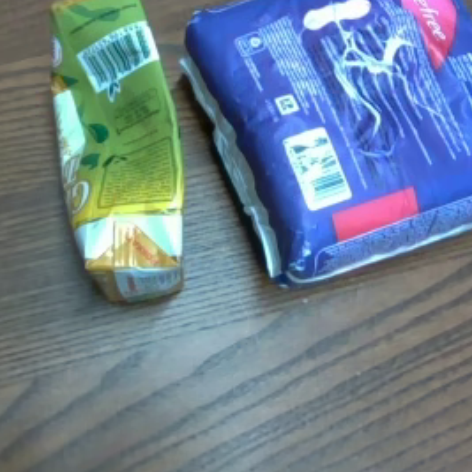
(1) If columns are counted from the image's left edge, is the green packet at (x=115, y=114)'s column number minus the white barcode at (x=312, y=152)'s negative or positive?
Solution: negative
(2) To drag the white barcode at (x=312, y=152) away from the green packet at (x=115, y=114), should I pull it rightward in the picture?
Solution: yes
(3) Photographed from the same distance, which would take up fewer pixels in the image, the white barcode at (x=312, y=152) or the green packet at (x=115, y=114)?
Solution: the white barcode
(4) Which would more easily pass through a narrow gap, the white barcode at (x=312, y=152) or the green packet at (x=115, y=114)?
Solution: the white barcode
